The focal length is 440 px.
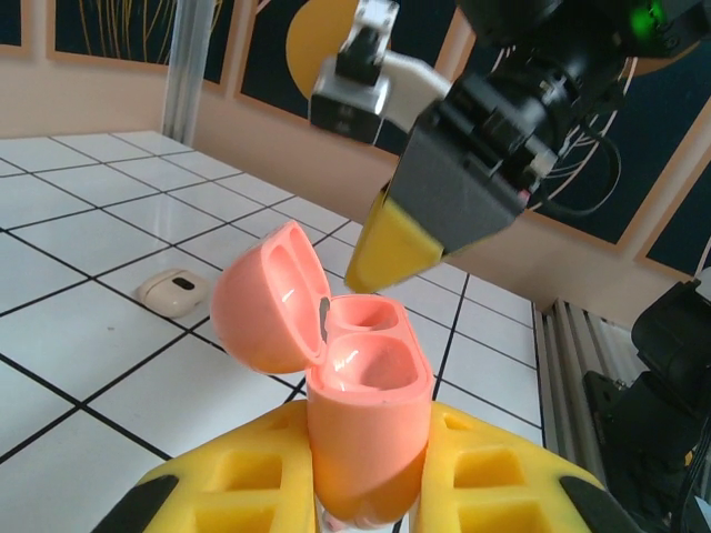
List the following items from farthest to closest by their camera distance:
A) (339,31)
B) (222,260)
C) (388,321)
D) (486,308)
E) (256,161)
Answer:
(256,161), (339,31), (486,308), (222,260), (388,321)

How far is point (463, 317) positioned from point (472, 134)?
363mm

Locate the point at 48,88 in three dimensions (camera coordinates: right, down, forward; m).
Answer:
(-0.403, -0.239, 0.575)

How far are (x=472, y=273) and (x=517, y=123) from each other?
1.816 ft

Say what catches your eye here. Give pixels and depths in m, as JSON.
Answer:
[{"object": "lid", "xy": [267, 300], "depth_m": 0.067}, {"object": "pale rounded case", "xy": [172, 291], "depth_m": 0.353}, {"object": "coral charging case", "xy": [367, 411], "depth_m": 0.065}]

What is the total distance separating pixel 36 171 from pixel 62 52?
0.188 m

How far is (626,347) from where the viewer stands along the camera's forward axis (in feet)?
1.987

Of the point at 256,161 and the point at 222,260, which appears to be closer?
the point at 222,260

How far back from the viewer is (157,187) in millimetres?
572

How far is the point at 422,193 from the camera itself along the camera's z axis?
0.186m

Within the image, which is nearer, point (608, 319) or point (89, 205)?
point (89, 205)

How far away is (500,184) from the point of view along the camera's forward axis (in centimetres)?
19.3

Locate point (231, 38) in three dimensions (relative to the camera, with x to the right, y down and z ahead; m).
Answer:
(-0.206, -0.391, 0.740)

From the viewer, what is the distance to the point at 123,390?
283 millimetres

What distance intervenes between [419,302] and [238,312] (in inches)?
18.40

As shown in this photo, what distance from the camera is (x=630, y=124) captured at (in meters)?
0.592

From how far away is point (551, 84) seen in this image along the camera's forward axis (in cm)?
22.6

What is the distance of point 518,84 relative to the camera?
227 millimetres
